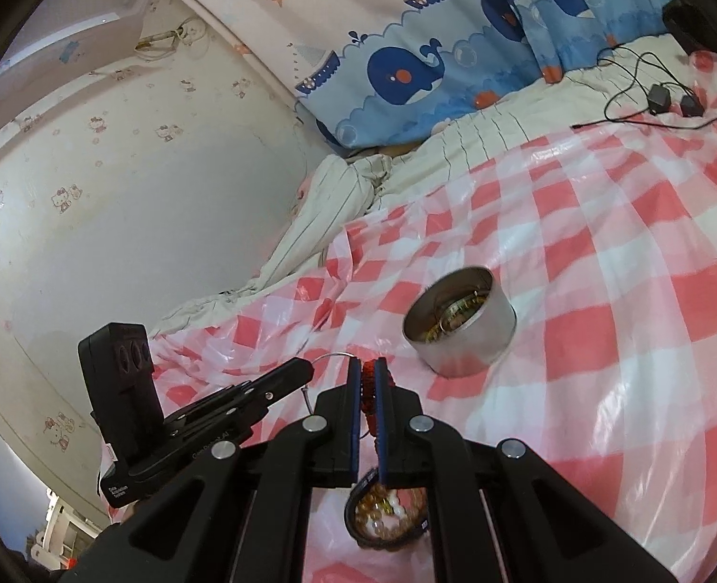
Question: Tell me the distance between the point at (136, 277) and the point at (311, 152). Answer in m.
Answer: approx. 0.841 metres

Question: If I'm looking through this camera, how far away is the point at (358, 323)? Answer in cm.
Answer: approx. 36.9 centimetres

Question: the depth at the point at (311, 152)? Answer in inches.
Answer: approx. 44.4 inches

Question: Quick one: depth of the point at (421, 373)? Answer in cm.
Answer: approx. 26.8 centimetres

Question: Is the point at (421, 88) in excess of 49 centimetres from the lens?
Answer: yes

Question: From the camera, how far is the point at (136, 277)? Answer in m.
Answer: approx. 0.766 metres

